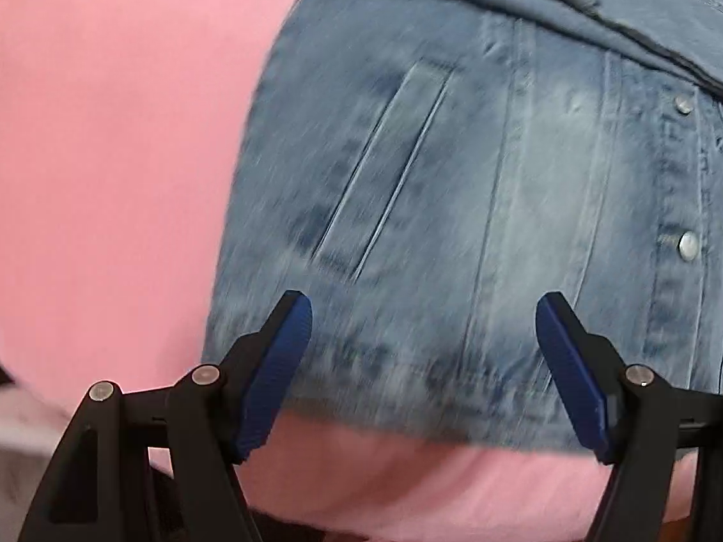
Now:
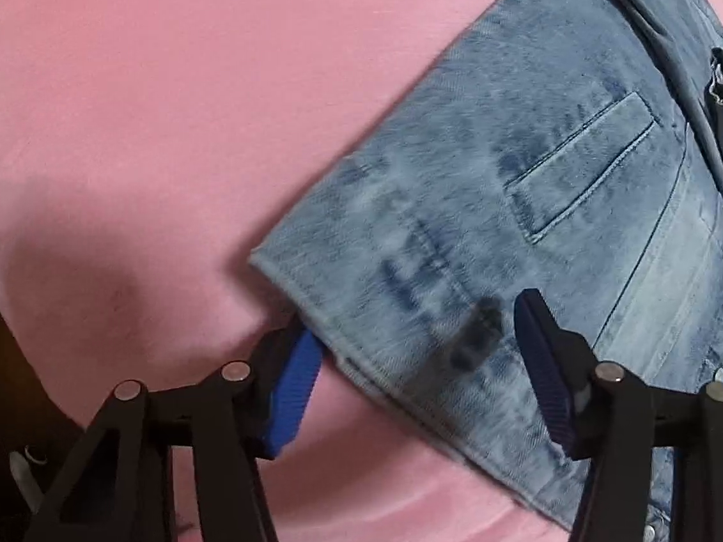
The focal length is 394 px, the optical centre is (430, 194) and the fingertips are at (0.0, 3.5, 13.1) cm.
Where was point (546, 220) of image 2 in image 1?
[359, 255]
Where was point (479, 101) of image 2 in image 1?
[252, 229]
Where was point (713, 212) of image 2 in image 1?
[595, 86]
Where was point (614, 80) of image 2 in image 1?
[386, 74]
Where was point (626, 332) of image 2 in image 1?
[510, 282]
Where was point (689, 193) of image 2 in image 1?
[539, 101]
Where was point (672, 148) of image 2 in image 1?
[491, 77]
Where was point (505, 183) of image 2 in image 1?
[310, 256]
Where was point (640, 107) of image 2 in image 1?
[425, 76]
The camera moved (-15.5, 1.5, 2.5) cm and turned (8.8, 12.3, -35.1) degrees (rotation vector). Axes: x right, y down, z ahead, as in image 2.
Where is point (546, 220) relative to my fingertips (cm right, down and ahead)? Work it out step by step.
Same point in image 1: (359, 255)
Lens distortion: small
Corrected for the turn = (359, 255) rotated by (-8.8, -12.3, 35.1) degrees = (224, 237)
Disparity in x = 224 - 546 = -322 px
Pixels from centre = 224 - 430 = -206 px
Depth = (focal length · move right - pixels from centre · move ahead) / disparity = (394 · (-15.5) - (-206) · 2.5) / (-322) = (-6107 - (-515)) / (-322) = -5592 / (-322) = 17.4 cm
Right of the camera ≈ 5.3 cm
Down from the camera ≈ 1.2 cm
Offset = (right, down, depth) - fingertips = (5.3, 1.2, 17.4) - (0.0, 3.5, 13.1) = (5.3, -2.3, 4.3) cm
Would closing now pinch that exact spot? no
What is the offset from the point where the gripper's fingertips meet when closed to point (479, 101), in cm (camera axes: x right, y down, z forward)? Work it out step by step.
Same point in image 1: (252, 229)
Lens distortion: small
Corrected for the turn = (252, 229) rotated by (-8.8, -12.3, 35.1) degrees = (137, 143)
Disparity in x = 137 - 479 = -342 px
Pixels from centre = 137 - 430 = -293 px
Depth = (focal length · move right - pixels from centre · move ahead) / disparity = (394 · (-15.5) - (-293) · 2.5) / (-342) = (-6107 - (-732.5)) / (-342) = -5374.5 / (-342) = 15.7 cm
Right of the camera = (x - centre x) · depth / focal length = (479 - 430) · 15.7 / 394 = 2.0 cm
Down from the camera = (y - centre y) · depth / focal length = (101 - 194) · 15.7 / 394 = -3.7 cm
Offset = (right, down, depth) - fingertips = (2.0, -3.7, 15.7) - (0.0, 3.5, 13.1) = (2.0, -7.2, 2.6) cm
Would closing now pinch that exact spot? no
